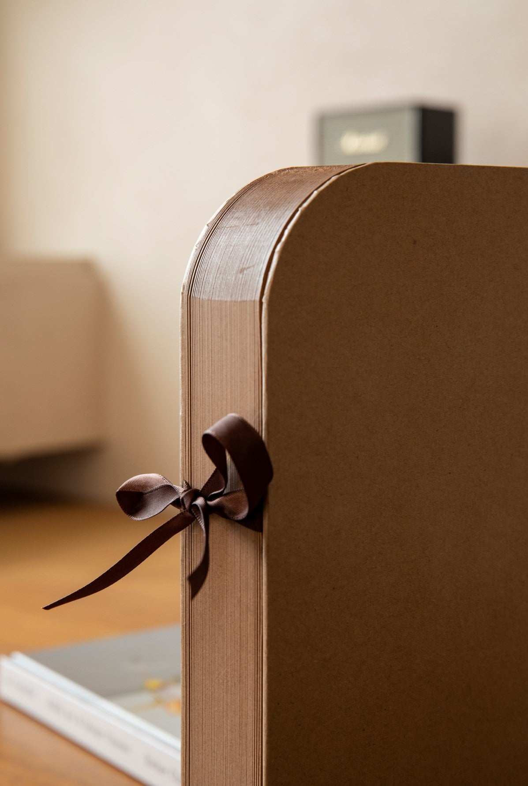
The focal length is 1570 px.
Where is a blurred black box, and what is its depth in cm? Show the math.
Location: (387, 135)
Endpoints: (318, 138), (453, 133)
Apparent size = √((453 - 318)² + (138 - 133)²) = 135 px
Actual size ≈ 18.0 cm
Depth = focal length × actual size / apparent size = 1570 × 18.0 / 135 = 209.3 cm
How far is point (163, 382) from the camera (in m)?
2.75
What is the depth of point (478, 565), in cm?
110.4
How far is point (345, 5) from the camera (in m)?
2.35
